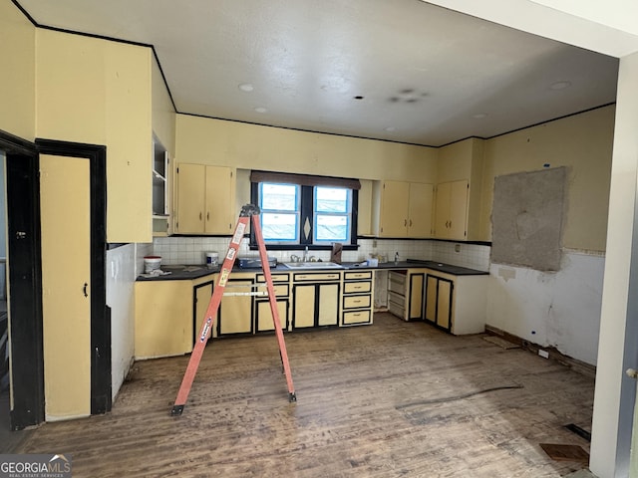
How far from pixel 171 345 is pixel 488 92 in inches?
158

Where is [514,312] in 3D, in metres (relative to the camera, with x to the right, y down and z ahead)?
(2.49, 0.93, 4.01)

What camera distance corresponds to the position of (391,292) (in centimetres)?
515

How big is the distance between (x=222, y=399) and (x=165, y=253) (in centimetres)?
220

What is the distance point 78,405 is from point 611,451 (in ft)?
11.2

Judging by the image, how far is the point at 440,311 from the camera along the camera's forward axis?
14.7 feet

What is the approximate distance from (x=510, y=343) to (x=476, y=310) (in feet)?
1.83

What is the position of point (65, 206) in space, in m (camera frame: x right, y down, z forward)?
(-1.72, -0.22, 2.13)

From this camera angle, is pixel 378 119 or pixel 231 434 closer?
pixel 231 434

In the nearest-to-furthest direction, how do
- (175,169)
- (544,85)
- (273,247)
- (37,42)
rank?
(37,42) < (544,85) < (175,169) < (273,247)

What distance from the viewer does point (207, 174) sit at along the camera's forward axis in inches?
154

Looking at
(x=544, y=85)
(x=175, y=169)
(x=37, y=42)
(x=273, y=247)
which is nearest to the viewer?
(x=37, y=42)

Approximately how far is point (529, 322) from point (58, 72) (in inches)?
200

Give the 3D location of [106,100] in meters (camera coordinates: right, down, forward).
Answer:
(-1.48, -0.97, 2.19)

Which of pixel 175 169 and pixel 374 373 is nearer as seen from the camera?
pixel 374 373

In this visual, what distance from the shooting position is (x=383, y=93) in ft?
9.93

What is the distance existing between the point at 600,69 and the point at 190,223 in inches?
164

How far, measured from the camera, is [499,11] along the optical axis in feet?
4.58

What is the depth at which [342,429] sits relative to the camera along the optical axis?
7.32 feet

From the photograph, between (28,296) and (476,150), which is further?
(476,150)

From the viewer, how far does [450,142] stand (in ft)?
15.6

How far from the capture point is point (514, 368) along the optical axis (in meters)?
3.29

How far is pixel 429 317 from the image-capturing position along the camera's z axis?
15.4 ft
